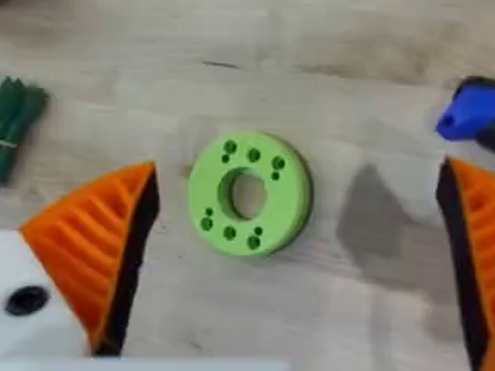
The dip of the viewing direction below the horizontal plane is 66°.
